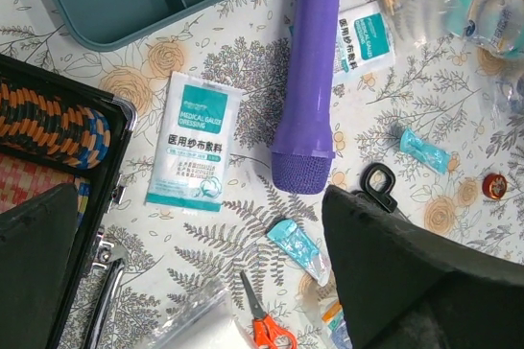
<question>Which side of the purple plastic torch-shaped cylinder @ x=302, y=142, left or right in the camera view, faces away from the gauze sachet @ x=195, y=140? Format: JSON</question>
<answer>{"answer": "right"}</answer>
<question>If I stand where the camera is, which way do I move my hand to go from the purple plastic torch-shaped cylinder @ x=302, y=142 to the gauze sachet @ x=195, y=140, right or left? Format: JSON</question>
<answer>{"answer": "left"}</answer>
